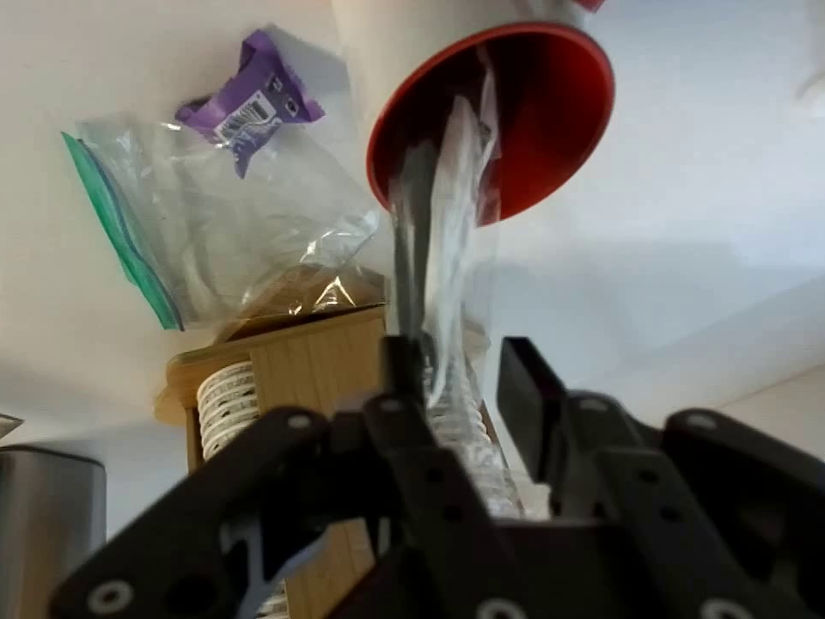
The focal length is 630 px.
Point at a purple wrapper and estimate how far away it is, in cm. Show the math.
Pixel: (259, 103)
Endpoints: (205, 137), (293, 70)
Apparent span = √((293 − 205)² + (137 − 70)²) = 111 px
Physical span ≈ 5.1 cm
Distance = focal length × physical span ÷ apparent span = 630 × 5.1 ÷ 111 = 28.9 cm
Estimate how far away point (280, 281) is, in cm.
40.8
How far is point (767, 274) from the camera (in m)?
0.579
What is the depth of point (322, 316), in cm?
44.2
